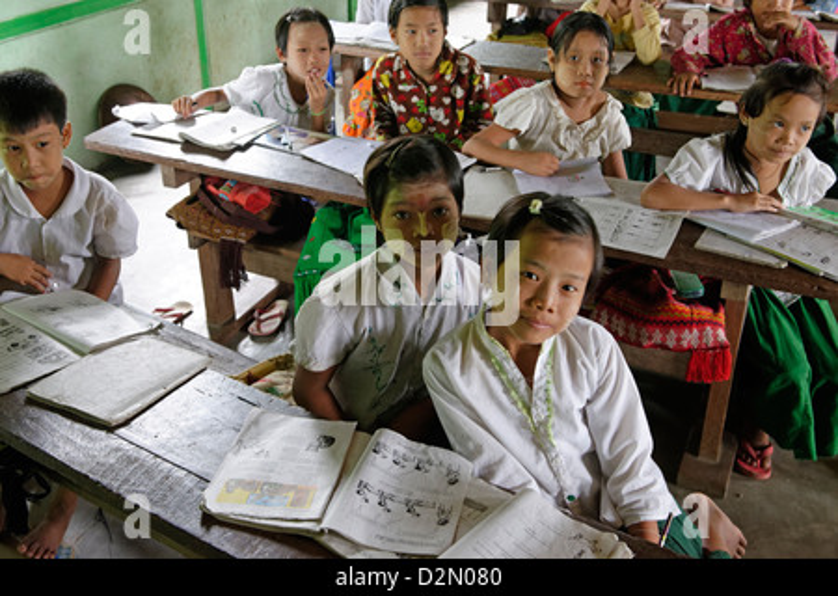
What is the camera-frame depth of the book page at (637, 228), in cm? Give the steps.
Opposite edges: (577, 200), (681, 224)
Physical size across the line of sight: about 29.9 cm
Size in the image = sqrt((681 - 577)^2 + (224 - 200)^2) = 107 px
Focal length: about 770 px
Depth = focal length * physical size / size in the image = 770 * 29.9 / 107 = 215.2 cm
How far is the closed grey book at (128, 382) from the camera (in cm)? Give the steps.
Opposite edges: (27, 396), (208, 360)
Physical size across the line of sight: about 36.9 cm
Size in the image = sqrt((208 - 27)^2 + (396 - 360)^2) = 185 px
Depth = focal length * physical size / size in the image = 770 * 36.9 / 185 = 153.6 cm
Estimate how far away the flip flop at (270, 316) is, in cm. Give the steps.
Opposite edges: (278, 299), (259, 337)
Physical size across the line of sight: about 17.1 cm
Size in the image = sqrt((278 - 259)^2 + (337 - 299)^2) = 42 px
Depth = focal length * physical size / size in the image = 770 * 17.1 / 42 = 313.5 cm
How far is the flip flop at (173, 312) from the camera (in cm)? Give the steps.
Opposite edges: (154, 315), (192, 304)
Physical size across the line of sight: about 15.5 cm
Size in the image = sqrt((192 - 154)^2 + (315 - 304)^2) = 40 px
Depth = focal length * physical size / size in the image = 770 * 15.5 / 40 = 298.4 cm
